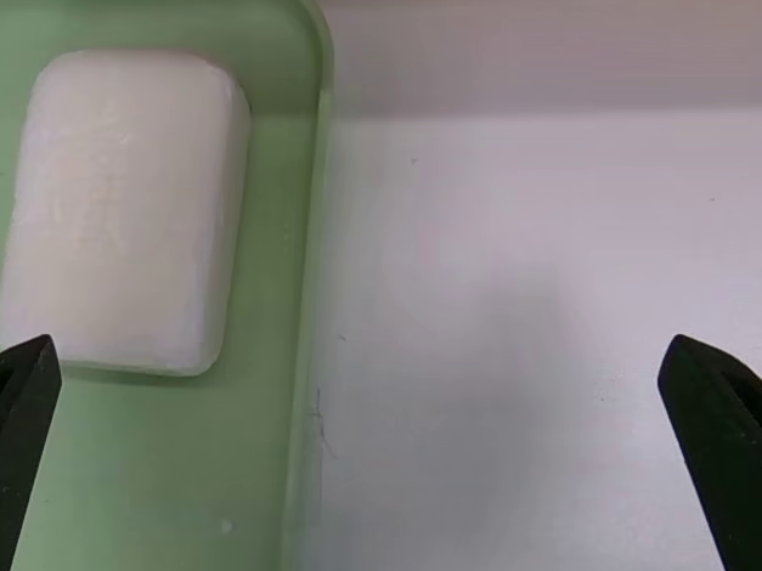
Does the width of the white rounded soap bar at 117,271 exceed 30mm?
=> Yes.
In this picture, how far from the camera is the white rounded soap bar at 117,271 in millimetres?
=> 204mm.
